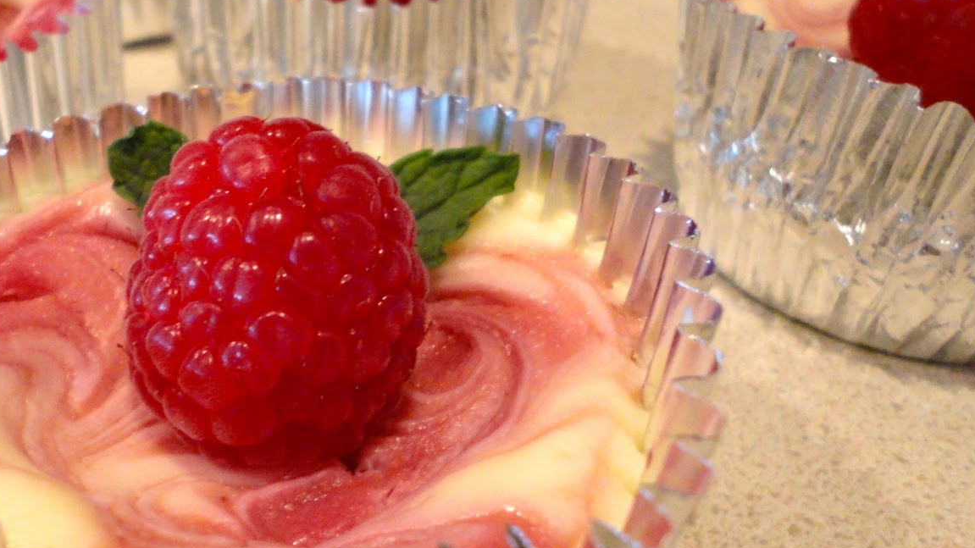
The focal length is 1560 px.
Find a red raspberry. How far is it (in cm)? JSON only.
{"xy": [274, 293], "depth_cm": 12.4}
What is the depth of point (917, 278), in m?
0.160
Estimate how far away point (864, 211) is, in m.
0.161
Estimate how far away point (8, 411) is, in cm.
13.4
